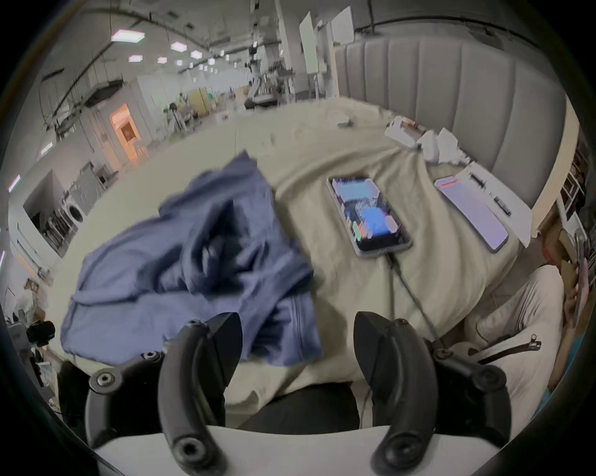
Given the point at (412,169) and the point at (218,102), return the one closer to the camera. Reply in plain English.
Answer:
The closer one is the point at (412,169).
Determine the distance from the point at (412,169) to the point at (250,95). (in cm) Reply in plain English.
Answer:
Roughly 403.4 centimeters in a straight line.
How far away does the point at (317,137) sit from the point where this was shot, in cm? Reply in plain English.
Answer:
The depth is 37.8 centimeters.
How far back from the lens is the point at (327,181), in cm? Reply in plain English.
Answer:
Its depth is about 25.8 centimeters.
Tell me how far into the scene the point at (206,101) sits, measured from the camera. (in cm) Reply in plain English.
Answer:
Around 463.9 centimeters.
